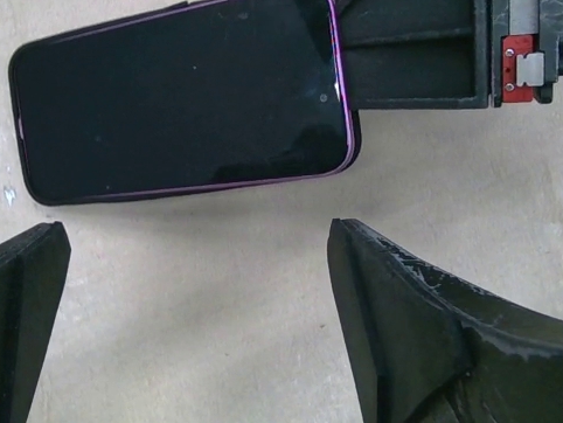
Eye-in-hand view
**Question:** Fingertips to the phone at (179, 101), what's the distance, in mm? Format: JSON
**Answer:** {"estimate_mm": 59}

